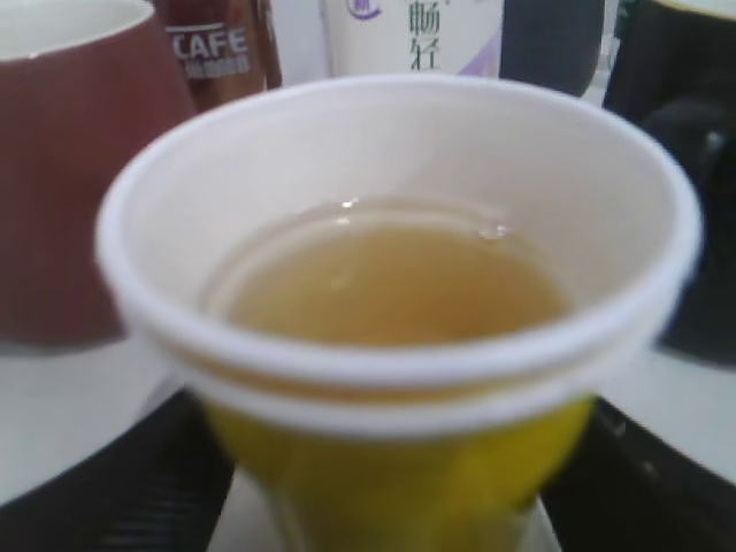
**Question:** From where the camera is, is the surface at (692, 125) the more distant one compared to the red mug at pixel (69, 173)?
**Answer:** no

